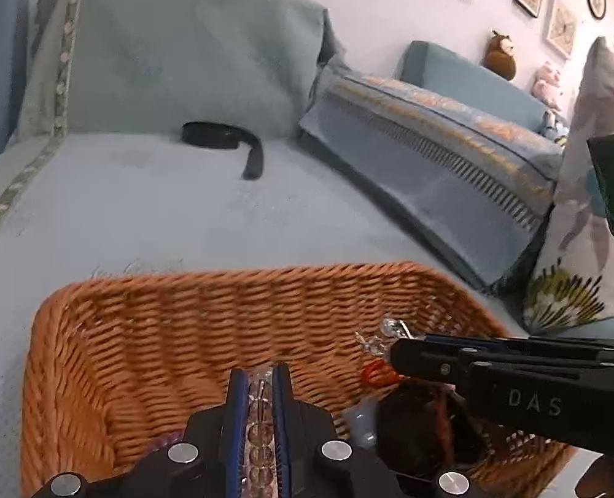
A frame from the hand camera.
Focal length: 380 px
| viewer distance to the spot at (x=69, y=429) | 0.120 m |
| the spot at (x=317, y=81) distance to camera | 0.989 m |
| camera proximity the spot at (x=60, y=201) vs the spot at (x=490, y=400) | the spot at (x=490, y=400) |
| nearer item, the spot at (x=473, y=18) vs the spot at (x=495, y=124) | the spot at (x=495, y=124) |
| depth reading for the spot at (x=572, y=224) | 0.370 m |
